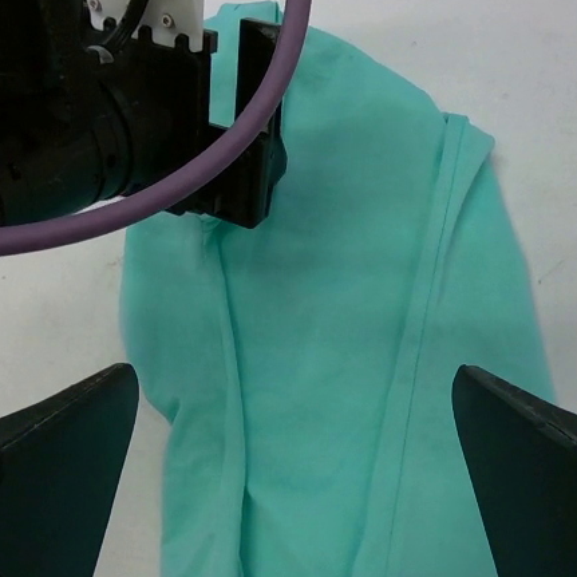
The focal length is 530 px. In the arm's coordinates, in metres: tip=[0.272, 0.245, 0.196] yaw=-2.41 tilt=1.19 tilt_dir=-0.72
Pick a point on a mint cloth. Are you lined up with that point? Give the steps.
Mint cloth: at (299, 344)
Going straight down, the gripper lands at: (375, 422)
Gap right in the picture ≈ -0.049 m
Gap up in the picture ≈ 0.052 m
Picture right, in the arm's axes = (cos(yaw), sin(yaw)) = (cos(-2.41), sin(-2.41)) = (-0.744, -0.668)
Picture up, in the arm's axes = (-sin(yaw), cos(yaw)) = (0.668, -0.744)
Move = gap right × picture right + gap up × picture up = -0.049 × (-0.744, -0.668) + 0.052 × (0.668, -0.744) = (0.071, -0.006) m
New position = tip + move = (0.272, 0.245) + (0.071, -0.006) = (0.343, 0.239) m
Distance to move = √(0.071² + (-0.006)²) = 0.071 m
Lined up (within 0.02 m)? 0.071 ≥ 0.02, so no
